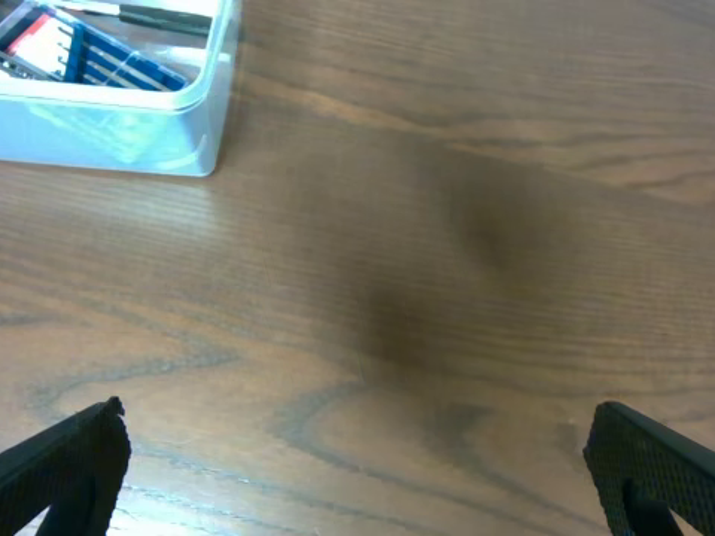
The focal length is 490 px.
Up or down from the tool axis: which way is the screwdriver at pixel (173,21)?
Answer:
Go up.
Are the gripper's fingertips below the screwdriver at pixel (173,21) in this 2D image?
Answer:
Yes.
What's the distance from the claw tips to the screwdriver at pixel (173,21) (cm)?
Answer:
That's about 36.5 cm.
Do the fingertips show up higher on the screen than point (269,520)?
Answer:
Yes.
